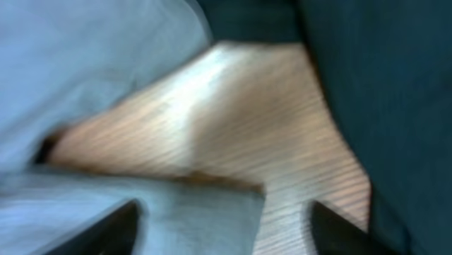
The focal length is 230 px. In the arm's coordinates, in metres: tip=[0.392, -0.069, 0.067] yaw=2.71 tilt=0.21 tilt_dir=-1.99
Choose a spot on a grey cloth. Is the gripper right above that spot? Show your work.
Grey cloth: at (201, 219)
Where the gripper would land: (224, 149)
Gap right in the picture ≈ -0.018 m
Gap up in the picture ≈ -0.054 m
Picture right, in the arm's axes = (cos(yaw), sin(yaw)) = (cos(2.71), sin(2.71)) = (-0.908, 0.418)
Picture up, in the arm's axes = (-sin(yaw), cos(yaw)) = (-0.418, -0.908)
Move = gap right × picture right + gap up × picture up = -0.018 × (-0.908, 0.418) + (-0.054) × (-0.418, -0.908) = (0.039, 0.042) m
Target = tip + move = (0.392, -0.069) + (0.039, 0.042) = (0.431, -0.027) m
Distance to move = √(0.039² + 0.042²) = 0.057 m
Lined up (within 0.02 m)? 0.057 ≥ 0.02, so no
